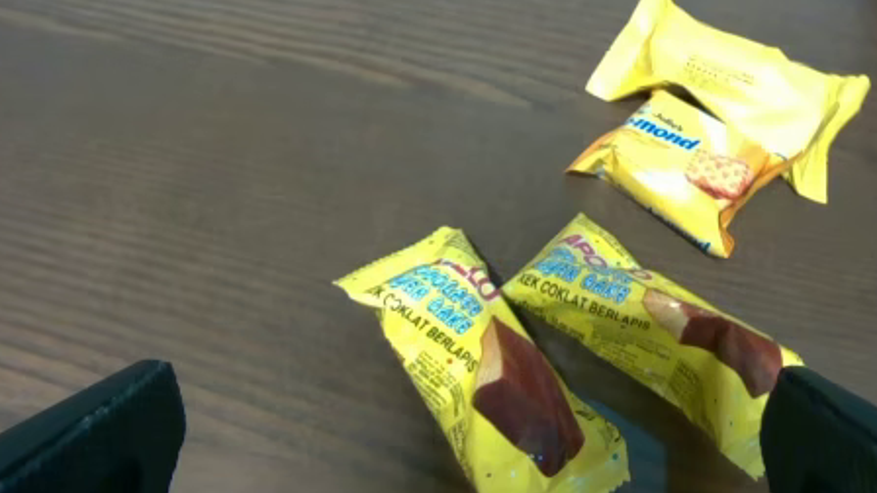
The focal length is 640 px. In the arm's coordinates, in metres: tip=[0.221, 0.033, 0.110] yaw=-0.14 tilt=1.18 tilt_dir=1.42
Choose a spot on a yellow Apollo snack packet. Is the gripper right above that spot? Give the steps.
Yellow Apollo snack packet: pixel (787, 102)
Going straight down, the gripper lands: below the image
Gap right in the image ≈ 0.144 m
Gap up in the image ≈ 0.172 m
Image right, in the arm's axes = (cos(yaw), sin(yaw)) = (cos(-0.14), sin(-0.14)) = (0.990, -0.140)
Image up, in the arm's axes = (-sin(yaw), cos(yaw)) = (0.140, 0.990)
Move = gap right * image right + gap up * image up = 0.144 * (0.990, -0.140) + 0.172 * (0.140, 0.990) = (0.167, 0.150) m
New position = tip + move = (0.221, 0.033) + (0.167, 0.150) = (0.388, 0.183) m
Length of the move = sqrt(0.167^2 + 0.150^2) = 0.224 m
Lined up (within 0.02 m)? 0.224 >= 0.02, so no
